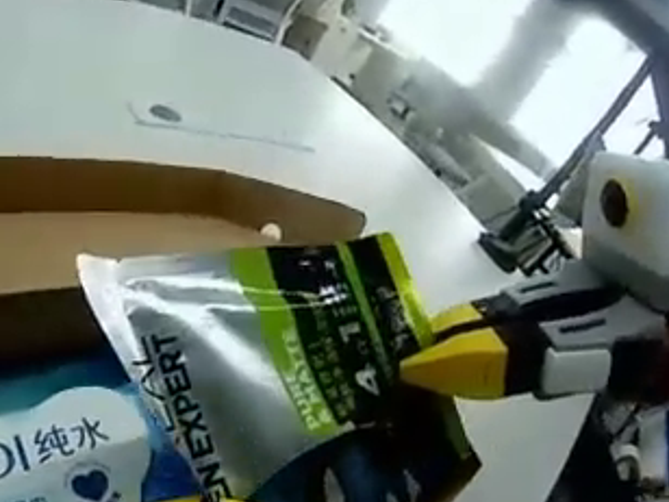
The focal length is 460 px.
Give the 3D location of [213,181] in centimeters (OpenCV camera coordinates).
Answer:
(-10.1, -6.0, 37.8)

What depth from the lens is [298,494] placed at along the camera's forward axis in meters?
0.141

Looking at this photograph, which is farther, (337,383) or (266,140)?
(266,140)

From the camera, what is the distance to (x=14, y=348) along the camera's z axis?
0.509ft

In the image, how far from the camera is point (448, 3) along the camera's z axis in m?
4.522

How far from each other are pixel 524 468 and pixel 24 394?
47.0 centimetres

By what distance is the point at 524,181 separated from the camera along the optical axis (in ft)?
7.469

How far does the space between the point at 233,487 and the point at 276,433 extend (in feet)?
0.082

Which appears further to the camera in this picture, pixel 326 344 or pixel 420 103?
pixel 420 103

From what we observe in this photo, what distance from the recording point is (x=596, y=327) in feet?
0.594

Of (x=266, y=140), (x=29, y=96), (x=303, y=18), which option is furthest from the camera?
(x=303, y=18)

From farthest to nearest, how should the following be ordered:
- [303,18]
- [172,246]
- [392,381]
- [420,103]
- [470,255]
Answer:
1. [420,103]
2. [303,18]
3. [470,255]
4. [172,246]
5. [392,381]

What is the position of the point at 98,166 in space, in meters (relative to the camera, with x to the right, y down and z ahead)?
(-0.166, -0.064, 0.294)

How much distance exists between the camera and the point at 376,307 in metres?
0.197

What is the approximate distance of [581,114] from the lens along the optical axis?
3.925 metres

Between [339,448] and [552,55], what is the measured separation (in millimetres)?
4941

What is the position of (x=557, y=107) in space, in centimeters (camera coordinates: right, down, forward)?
(229.6, -141.6, 405.0)

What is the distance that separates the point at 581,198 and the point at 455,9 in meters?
4.330

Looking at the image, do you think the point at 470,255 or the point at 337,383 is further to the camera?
the point at 470,255

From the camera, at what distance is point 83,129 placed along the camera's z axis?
401 mm

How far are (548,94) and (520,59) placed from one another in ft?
1.498

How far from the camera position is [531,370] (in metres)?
0.180

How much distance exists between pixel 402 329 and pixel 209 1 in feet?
10.617
